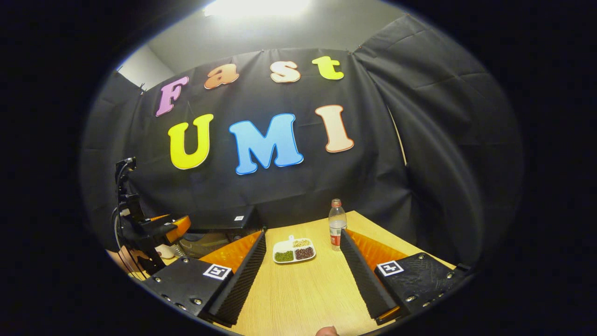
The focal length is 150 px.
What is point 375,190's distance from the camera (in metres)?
0.902

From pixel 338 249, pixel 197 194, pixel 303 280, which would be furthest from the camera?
pixel 197 194

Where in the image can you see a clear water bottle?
[336,224]

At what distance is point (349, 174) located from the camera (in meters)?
0.898

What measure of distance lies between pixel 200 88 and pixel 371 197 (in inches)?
59.61

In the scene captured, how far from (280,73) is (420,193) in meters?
1.322

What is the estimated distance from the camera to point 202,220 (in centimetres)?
56.3

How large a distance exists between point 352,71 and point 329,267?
4.761 feet

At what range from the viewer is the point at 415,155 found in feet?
2.373

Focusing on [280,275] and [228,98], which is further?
[228,98]

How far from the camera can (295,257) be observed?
1.664ft

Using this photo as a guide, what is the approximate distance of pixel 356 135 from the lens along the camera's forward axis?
90.3cm

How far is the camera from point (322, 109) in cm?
87.5

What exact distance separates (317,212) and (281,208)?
22.1cm

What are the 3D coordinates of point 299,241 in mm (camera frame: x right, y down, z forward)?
(-2, 378, 638)

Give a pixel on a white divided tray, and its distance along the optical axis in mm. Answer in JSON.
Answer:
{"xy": [294, 250], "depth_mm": 565}

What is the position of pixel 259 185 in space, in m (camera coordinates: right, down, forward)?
(-0.226, 0.086, 0.819)

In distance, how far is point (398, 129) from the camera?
838mm

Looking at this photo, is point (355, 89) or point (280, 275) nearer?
point (280, 275)
